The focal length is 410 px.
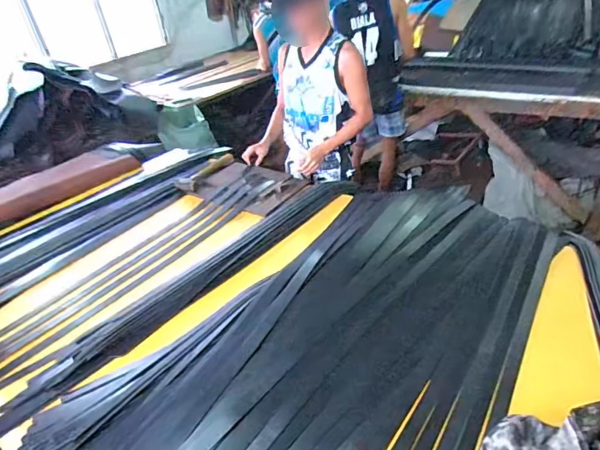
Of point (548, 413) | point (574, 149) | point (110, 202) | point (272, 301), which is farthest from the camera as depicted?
point (574, 149)

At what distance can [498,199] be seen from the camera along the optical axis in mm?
2431

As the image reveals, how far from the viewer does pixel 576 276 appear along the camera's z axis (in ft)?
3.375

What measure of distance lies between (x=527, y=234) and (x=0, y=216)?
183.4 cm

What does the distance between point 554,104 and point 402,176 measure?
36.70 inches

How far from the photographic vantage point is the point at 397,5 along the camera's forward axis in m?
2.167

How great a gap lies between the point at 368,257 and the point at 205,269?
0.496 metres

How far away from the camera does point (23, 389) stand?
34.22 inches

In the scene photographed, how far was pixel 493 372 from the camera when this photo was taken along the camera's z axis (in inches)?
31.77

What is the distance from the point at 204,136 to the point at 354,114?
4.827ft

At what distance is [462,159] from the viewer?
2.708 meters

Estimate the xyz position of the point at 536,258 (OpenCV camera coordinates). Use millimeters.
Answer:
(626, 93, 1111)

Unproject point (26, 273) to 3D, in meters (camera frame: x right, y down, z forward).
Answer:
(-0.889, 0.159, 1.311)

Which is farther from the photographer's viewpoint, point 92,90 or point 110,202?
point 92,90

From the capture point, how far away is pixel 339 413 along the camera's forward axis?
2.393 ft

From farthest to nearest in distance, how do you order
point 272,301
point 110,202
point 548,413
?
point 110,202
point 272,301
point 548,413

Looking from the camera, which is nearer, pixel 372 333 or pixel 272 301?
pixel 372 333

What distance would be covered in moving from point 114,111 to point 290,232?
5.385ft

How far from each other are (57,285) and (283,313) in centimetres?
81.6

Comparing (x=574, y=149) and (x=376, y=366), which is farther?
(x=574, y=149)

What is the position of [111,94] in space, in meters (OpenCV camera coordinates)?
(-1.086, -0.736, 2.432)

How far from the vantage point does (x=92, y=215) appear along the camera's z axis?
1.511 m

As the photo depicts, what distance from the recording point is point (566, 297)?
97.5 cm
